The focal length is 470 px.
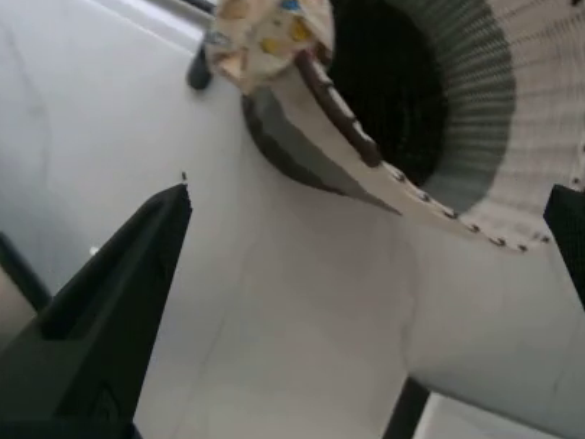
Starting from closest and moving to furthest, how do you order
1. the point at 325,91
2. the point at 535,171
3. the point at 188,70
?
1. the point at 325,91
2. the point at 535,171
3. the point at 188,70

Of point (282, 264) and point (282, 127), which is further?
point (282, 264)

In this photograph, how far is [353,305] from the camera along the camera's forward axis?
940mm

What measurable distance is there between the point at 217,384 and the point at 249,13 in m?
0.68

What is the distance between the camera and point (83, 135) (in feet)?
2.61

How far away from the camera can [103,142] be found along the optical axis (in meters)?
0.80

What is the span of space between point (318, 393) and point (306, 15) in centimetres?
74.6

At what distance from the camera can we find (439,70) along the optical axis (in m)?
0.78

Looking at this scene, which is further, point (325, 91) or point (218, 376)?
point (218, 376)

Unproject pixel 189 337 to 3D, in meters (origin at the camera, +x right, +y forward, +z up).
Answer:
(-0.181, 0.855, -0.211)

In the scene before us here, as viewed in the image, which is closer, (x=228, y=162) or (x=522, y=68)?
(x=522, y=68)

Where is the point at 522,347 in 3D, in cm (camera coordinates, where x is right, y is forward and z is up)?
(53.6, 105.2, -29.9)

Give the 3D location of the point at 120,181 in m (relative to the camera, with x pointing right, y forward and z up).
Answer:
(-0.289, 0.813, 0.065)

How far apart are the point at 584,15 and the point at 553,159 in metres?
0.17

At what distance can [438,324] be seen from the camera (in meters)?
0.99

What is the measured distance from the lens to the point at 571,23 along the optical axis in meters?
0.54

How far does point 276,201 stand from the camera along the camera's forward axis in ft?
2.92

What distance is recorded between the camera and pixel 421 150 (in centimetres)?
81.5

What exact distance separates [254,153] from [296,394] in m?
0.47

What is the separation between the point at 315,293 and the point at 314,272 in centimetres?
4.3

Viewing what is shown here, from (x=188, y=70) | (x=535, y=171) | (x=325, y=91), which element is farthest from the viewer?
(x=188, y=70)

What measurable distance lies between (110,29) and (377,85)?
46.5 cm

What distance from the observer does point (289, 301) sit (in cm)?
90.4
